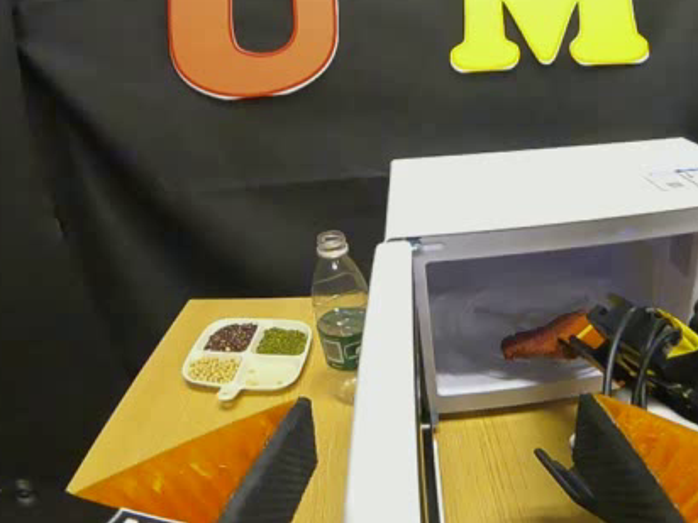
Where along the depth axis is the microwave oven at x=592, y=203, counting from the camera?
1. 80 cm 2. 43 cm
2. 43 cm
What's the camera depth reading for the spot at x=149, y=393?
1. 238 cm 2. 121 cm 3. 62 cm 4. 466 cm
3. 62 cm
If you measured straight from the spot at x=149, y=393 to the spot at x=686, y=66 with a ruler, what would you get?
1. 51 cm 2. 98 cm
2. 98 cm
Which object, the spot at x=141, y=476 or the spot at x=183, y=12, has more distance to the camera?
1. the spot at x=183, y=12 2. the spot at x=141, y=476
1. the spot at x=183, y=12
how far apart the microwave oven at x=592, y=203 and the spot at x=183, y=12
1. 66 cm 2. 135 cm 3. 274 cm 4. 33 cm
1. 66 cm
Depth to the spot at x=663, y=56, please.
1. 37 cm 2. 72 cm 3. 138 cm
2. 72 cm
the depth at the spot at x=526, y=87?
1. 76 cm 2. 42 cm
1. 76 cm
